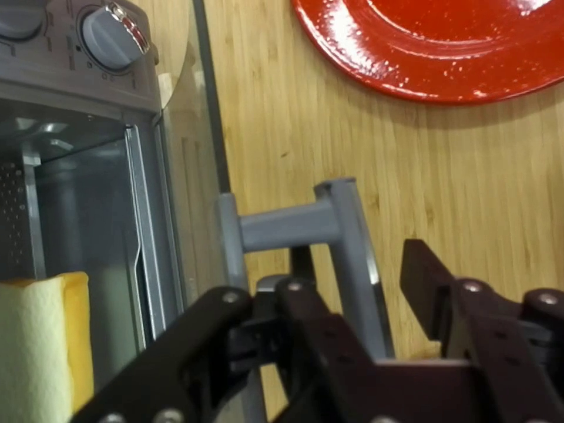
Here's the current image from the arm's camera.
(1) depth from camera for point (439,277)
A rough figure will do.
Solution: Approx. 0.14 m
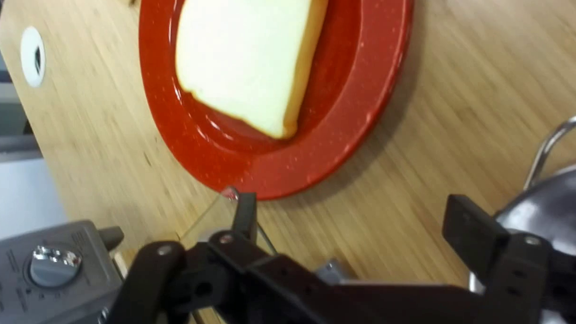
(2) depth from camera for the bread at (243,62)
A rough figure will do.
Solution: Approx. 0.27 m
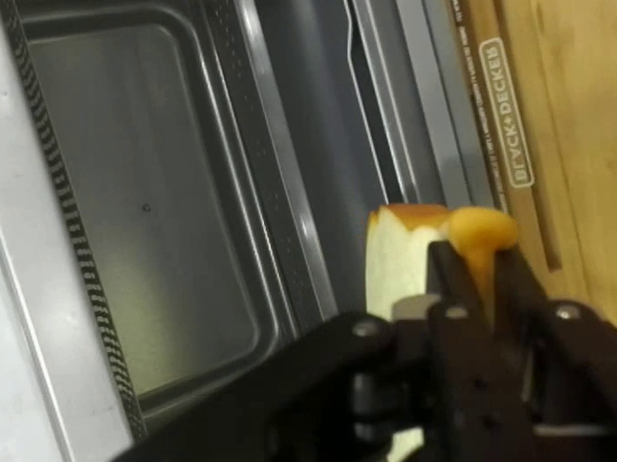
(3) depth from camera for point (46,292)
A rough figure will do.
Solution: Approx. 0.25 m
